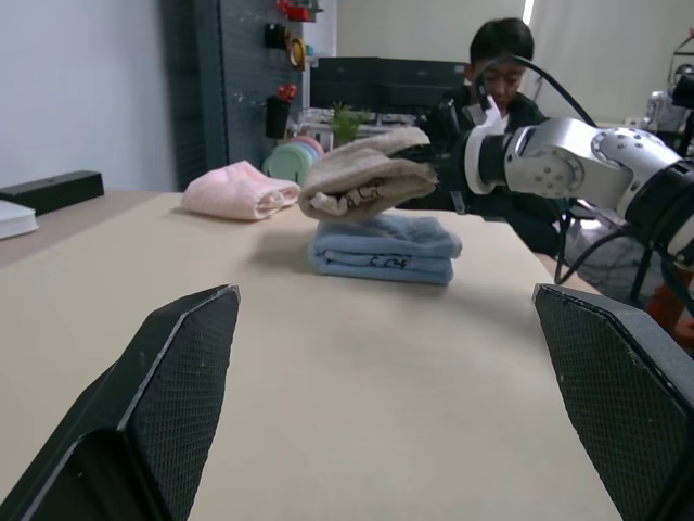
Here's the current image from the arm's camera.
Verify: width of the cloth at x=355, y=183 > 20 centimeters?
no
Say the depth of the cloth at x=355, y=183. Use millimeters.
That's 450 millimeters.
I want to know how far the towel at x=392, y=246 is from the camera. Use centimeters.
Approximately 45 centimeters.
